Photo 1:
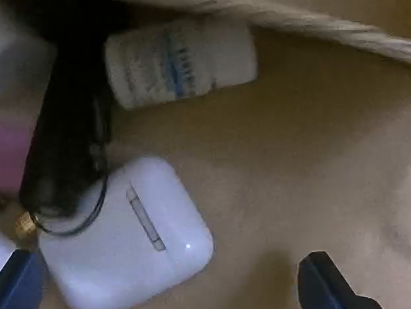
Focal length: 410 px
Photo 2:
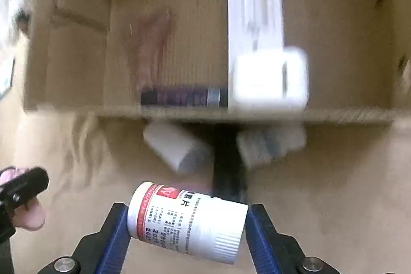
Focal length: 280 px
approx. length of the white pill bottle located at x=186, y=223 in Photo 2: 5 centimeters
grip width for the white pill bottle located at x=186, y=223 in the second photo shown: 3 centimeters
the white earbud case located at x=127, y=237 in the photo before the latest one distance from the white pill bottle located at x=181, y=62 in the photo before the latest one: 6 centimeters
